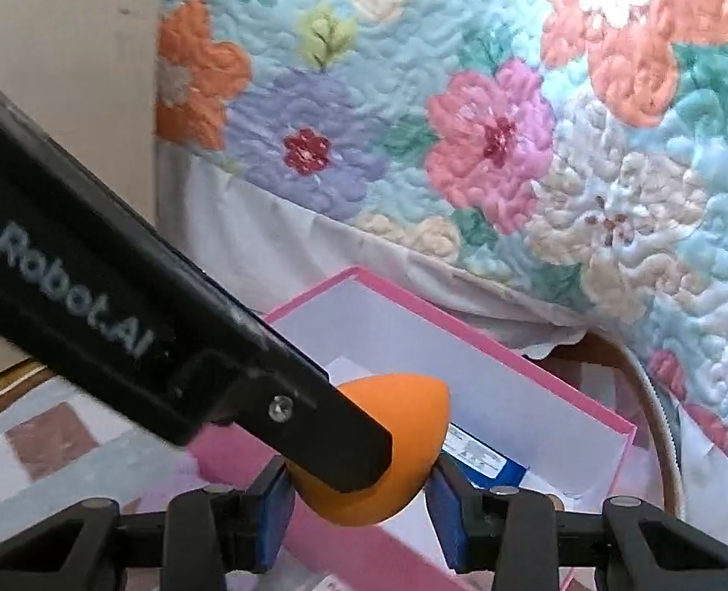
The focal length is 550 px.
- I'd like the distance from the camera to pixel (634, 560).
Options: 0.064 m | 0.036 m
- 0.064 m
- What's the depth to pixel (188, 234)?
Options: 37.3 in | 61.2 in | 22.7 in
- 22.7 in
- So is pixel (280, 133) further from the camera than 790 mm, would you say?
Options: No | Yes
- No
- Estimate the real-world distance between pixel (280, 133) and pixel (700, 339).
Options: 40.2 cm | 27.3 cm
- 40.2 cm
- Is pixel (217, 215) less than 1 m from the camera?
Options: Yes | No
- Yes
